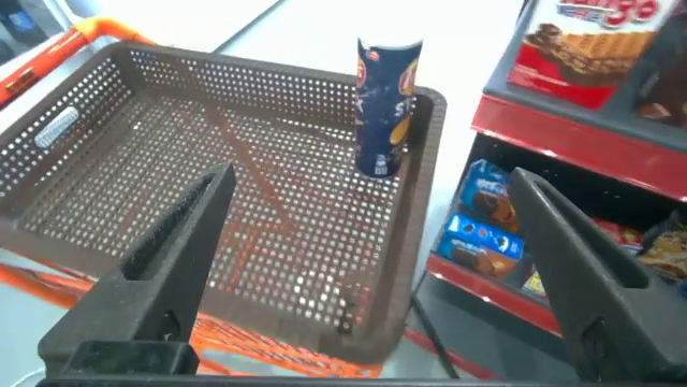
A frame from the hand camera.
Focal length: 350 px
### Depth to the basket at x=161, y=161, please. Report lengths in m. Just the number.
0.515

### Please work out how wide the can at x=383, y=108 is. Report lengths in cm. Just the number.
6.4

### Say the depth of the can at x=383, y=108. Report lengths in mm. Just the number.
378

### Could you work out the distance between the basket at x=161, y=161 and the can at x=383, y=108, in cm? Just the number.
34.3

